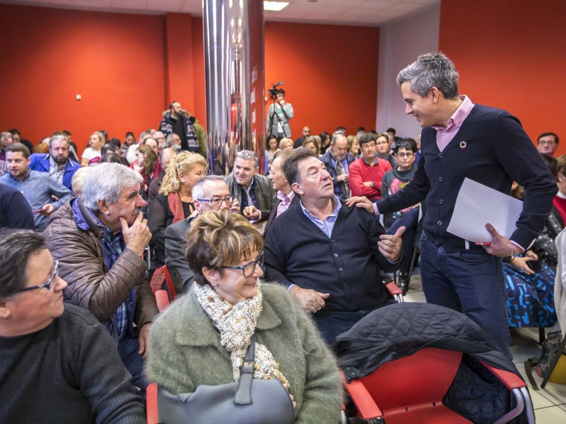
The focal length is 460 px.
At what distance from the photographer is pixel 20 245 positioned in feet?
3.82

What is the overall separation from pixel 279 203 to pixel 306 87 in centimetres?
913

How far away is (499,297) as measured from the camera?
1.81 metres

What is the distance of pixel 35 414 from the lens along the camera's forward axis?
1.22 metres

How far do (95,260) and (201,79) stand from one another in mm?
9711

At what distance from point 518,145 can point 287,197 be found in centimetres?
162

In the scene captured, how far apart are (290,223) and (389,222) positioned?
2135mm

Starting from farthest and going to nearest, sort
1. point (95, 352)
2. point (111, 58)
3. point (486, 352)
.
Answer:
point (111, 58), point (486, 352), point (95, 352)

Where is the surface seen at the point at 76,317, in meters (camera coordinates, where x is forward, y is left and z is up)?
(1.29, 0.59, -0.30)

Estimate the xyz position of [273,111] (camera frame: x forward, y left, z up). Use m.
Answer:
(8.85, 0.19, 1.95)

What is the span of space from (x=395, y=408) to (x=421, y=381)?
149mm

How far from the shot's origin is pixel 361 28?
11959 millimetres

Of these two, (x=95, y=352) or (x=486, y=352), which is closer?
(x=95, y=352)

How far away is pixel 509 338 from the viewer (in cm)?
181

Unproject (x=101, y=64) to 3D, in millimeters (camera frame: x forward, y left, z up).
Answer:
(10321, 4135, 3371)

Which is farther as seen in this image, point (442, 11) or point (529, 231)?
point (442, 11)

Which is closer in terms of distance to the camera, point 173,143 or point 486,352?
point 486,352

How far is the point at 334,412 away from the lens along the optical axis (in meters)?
1.40

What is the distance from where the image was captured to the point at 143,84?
1073 cm

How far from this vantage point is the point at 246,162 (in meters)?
3.28

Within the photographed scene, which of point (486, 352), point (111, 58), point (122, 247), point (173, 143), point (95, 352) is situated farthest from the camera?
point (111, 58)

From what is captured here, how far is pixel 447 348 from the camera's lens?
1.60 metres

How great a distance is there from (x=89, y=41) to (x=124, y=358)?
10.1 meters
